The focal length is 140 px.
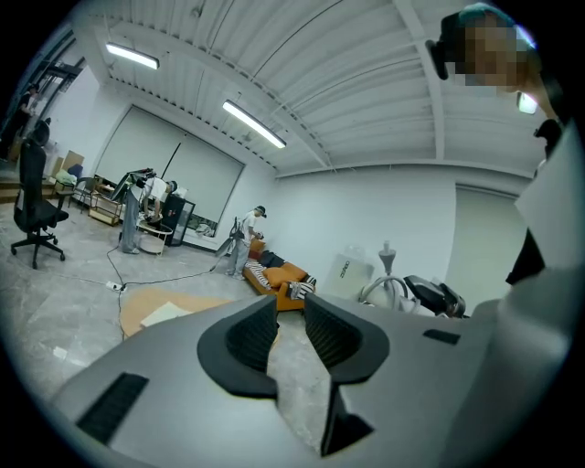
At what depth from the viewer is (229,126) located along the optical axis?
98.13 inches

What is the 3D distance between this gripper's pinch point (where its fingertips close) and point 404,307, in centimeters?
15.3

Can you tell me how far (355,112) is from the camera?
4.543 ft

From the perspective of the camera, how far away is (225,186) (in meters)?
3.321

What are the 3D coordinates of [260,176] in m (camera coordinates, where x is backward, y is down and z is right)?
(-3.767, -1.488, -0.823)

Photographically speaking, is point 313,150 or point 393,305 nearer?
point 393,305

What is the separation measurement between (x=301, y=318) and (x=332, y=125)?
2.964 meters

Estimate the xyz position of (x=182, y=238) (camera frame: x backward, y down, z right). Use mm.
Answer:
(-2654, 211, -2419)

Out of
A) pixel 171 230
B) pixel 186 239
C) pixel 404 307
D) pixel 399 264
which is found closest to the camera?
pixel 404 307

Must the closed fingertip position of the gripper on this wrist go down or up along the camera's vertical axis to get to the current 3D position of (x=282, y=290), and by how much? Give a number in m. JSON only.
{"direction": "down", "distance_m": 0.740}

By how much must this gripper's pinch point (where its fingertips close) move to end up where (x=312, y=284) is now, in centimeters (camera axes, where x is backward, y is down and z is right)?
(-194.1, 82.2, 34.1)

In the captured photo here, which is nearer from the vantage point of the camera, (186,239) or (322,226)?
(322,226)

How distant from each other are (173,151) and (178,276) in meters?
2.814

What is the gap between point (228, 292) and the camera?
1.855 meters

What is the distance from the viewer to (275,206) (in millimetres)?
3659

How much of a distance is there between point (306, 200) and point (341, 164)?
40.06 inches

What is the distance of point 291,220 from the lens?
305.4cm

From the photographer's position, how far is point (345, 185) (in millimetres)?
2383

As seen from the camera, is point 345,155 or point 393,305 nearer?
point 393,305

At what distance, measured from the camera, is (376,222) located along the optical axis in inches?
71.42

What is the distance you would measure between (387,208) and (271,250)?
95.86 inches

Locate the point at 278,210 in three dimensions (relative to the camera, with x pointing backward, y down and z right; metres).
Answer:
(-3.505, -0.466, -0.294)

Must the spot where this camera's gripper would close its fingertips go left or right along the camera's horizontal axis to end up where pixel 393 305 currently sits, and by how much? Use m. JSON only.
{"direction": "right", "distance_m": 0.134}

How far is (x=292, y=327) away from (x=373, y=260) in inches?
55.04

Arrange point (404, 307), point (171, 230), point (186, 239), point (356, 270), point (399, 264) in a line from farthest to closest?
point (186, 239) > point (171, 230) > point (399, 264) > point (356, 270) > point (404, 307)

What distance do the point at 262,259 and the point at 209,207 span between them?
1843 mm

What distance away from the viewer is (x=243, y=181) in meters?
3.503
